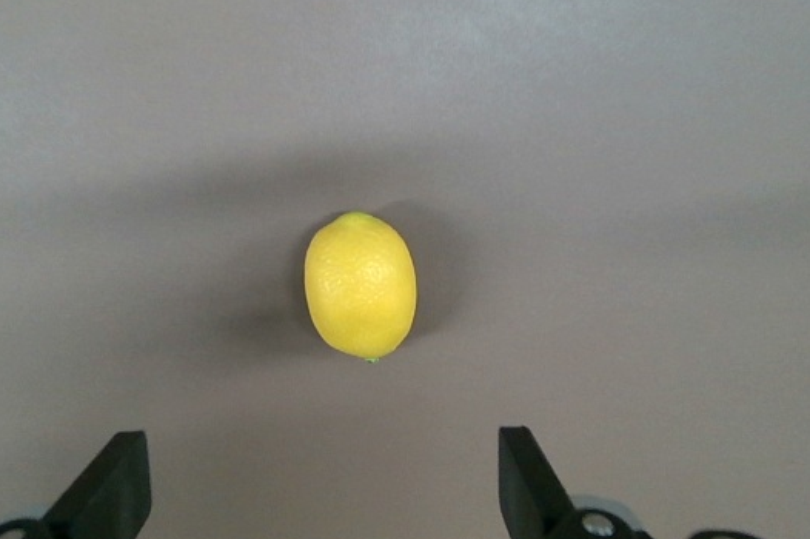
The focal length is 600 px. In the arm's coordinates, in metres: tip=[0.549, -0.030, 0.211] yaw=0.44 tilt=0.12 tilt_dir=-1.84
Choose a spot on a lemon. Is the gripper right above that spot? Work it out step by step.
Lemon: pixel (362, 293)
Spot straight below the gripper: (365, 263)
Gap right in the image ≈ -0.002 m
Gap up in the image ≈ -0.016 m
Image right, in the arm's axes = (cos(yaw), sin(yaw)) = (cos(0.44), sin(0.44)) = (0.905, 0.426)
Image up, in the arm's axes = (-sin(yaw), cos(yaw)) = (-0.426, 0.905)
Move = gap right × image right + gap up × image up = -0.002 × (0.905, 0.426) + (-0.016) × (-0.426, 0.905) = (0.005, -0.015) m
New position = tip + move = (0.549, -0.030) + (0.005, -0.015) = (0.554, -0.045) m
Length of the move = √(0.005² + (-0.015)²) = 0.016 m
Lined up (within 0.02 m)? 0.016 < 0.02, so yes
